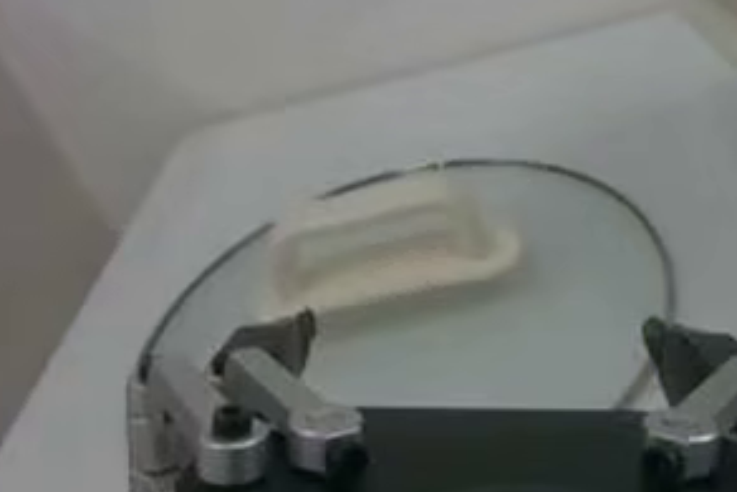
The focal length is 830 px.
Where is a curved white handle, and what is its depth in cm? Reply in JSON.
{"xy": [387, 240], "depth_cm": 40.9}
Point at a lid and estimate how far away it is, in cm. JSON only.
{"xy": [478, 271], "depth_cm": 40.3}
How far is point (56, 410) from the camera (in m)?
0.437
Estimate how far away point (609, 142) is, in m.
0.537
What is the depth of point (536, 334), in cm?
39.7
